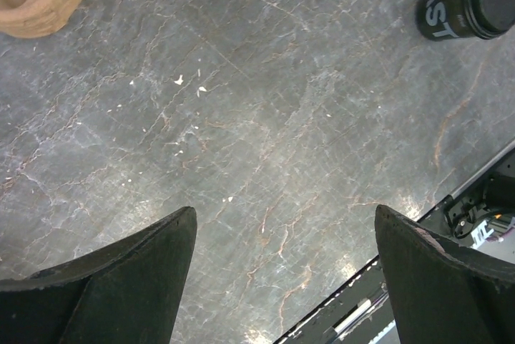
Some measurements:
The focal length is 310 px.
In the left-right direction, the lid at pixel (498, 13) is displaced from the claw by 24 centimeters to the right.
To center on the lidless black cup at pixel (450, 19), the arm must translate right.
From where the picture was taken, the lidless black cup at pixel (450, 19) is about 37 centimeters away.
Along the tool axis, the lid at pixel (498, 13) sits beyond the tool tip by 27 centimeters.
